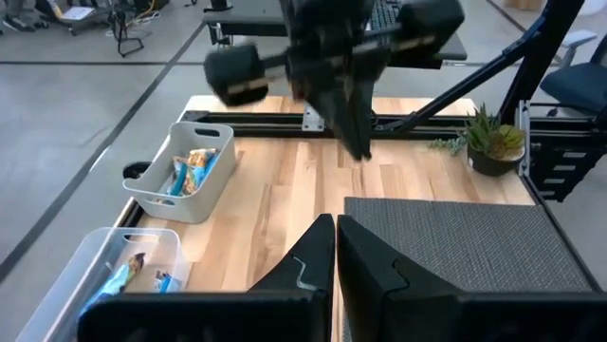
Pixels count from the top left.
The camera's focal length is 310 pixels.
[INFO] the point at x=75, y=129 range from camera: 87 in
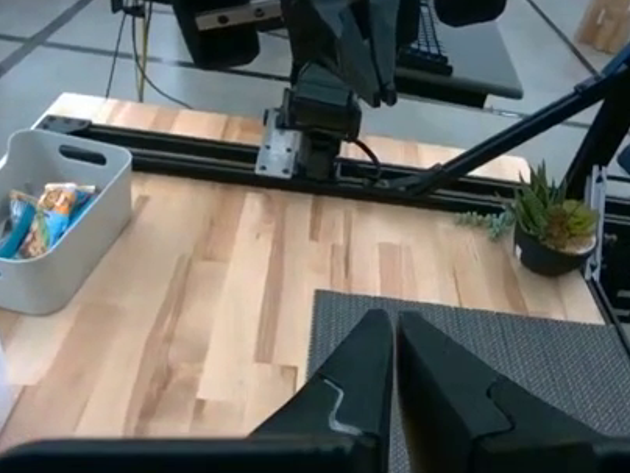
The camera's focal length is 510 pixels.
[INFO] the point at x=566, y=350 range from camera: 21 in
